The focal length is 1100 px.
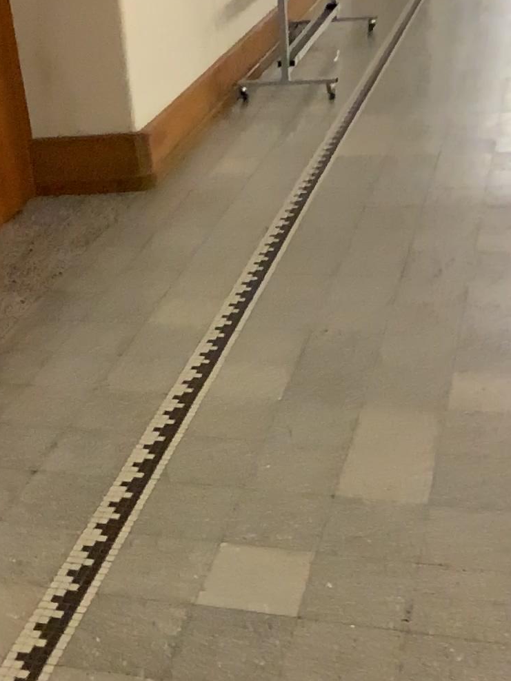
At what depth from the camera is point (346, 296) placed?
328 centimetres

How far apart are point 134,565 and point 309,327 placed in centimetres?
111

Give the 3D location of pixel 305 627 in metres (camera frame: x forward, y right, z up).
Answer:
(1.99, 0.09, -0.52)

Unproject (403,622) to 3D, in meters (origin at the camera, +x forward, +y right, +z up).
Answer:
(1.99, 0.27, -0.51)

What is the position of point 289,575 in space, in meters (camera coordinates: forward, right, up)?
(2.13, 0.07, -0.46)

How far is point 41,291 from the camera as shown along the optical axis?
3.48 meters

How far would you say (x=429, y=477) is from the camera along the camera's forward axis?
239 centimetres

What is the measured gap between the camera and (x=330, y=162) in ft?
14.5

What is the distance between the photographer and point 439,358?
2.89 metres

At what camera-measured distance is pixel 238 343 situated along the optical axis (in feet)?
10.00

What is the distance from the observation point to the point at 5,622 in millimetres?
2041

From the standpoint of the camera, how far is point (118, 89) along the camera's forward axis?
4.25 meters

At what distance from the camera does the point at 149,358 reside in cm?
300
